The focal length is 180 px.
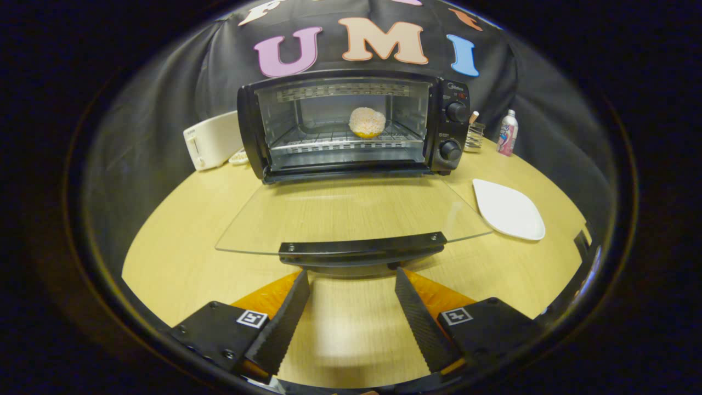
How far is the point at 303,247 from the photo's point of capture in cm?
13.7

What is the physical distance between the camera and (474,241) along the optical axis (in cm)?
17.7

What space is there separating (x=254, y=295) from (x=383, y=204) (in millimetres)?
196

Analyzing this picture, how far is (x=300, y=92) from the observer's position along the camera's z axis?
0.22 m

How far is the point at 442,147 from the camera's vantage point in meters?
0.25

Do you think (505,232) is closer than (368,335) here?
No

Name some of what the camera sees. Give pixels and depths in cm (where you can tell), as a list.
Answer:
- bottle [508,133]
- white plate [507,211]: 20.9 cm
- toaster oven [351,129]
- small clear holder [475,136]
- white toaster [211,140]: 34.7 cm
- wooden table [181,230]

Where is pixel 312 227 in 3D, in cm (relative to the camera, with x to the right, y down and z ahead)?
(-5.0, 3.1, 20.5)

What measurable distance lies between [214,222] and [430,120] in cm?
37.8

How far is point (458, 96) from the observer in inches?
7.39

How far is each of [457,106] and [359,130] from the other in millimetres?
157

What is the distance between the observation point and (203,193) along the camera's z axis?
0.29 m

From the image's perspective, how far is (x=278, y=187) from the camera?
0.967ft

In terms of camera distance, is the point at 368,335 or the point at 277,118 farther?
the point at 277,118

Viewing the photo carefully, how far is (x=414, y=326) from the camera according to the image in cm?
8.4

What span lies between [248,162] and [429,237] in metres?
0.46

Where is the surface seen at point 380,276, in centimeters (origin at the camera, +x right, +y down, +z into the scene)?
(2.4, 7.7, 15.6)

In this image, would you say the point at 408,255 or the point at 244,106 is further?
the point at 244,106
